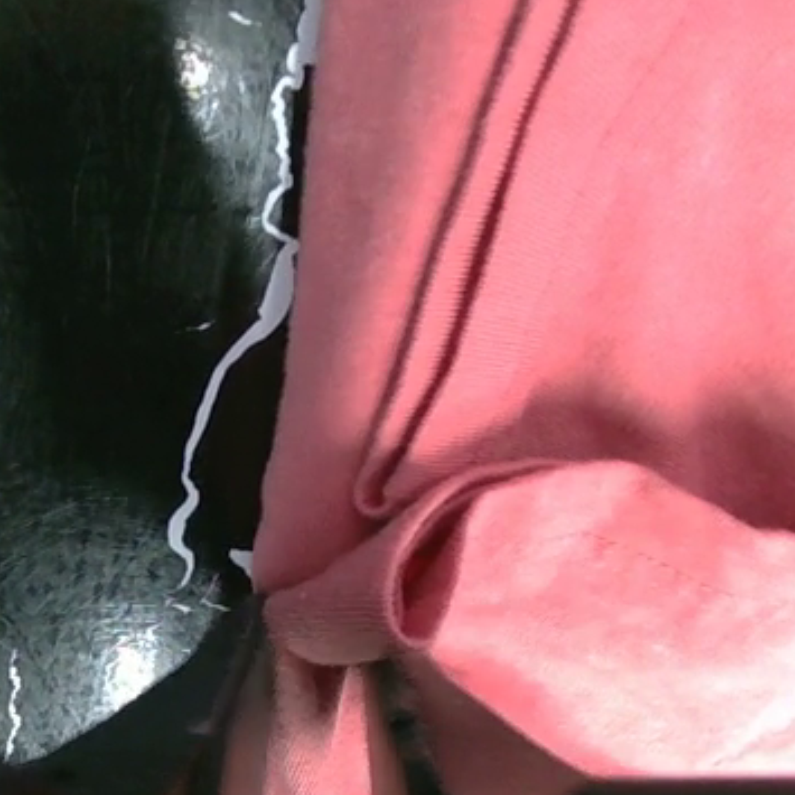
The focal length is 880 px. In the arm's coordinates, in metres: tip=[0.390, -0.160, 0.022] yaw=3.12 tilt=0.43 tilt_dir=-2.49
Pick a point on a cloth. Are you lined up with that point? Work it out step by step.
Cloth: at (661, 431)
Where the gripper would land: (316, 618)
Offset right in the image ≈ 0.060 m
Offset up in the image ≈ 0.027 m
Image right, in the arm's axes = (cos(yaw), sin(yaw)) = (cos(3.12), sin(3.12)) = (-1.000, 0.022)
Image up, in the arm's axes = (-sin(yaw), cos(yaw)) = (-0.022, -1.000)
Move = offset right × image right + offset up × image up = 0.060 × (-1.000, 0.022) + 0.027 × (-0.022, -1.000) = (-0.061, -0.026) m
Target = tip + move = (0.390, -0.160) + (-0.061, -0.026) = (0.329, -0.186) m
Distance to move = √((-0.061)² + (-0.026)²) = 0.066 m
Lined up (within 0.02 m)? 0.066 ≥ 0.02, so no
